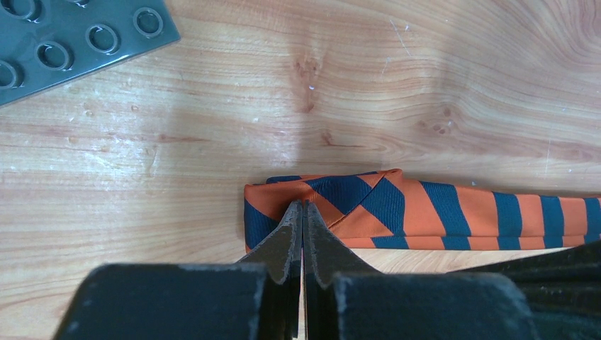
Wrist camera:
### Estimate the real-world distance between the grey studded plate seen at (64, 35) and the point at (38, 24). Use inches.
0.3 in

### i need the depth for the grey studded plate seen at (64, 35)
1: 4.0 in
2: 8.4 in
1: 4.0 in

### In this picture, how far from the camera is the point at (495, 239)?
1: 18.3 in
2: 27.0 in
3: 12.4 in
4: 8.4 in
4: 8.4 in

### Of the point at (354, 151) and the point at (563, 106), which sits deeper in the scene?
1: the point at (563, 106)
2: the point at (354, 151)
1: the point at (563, 106)

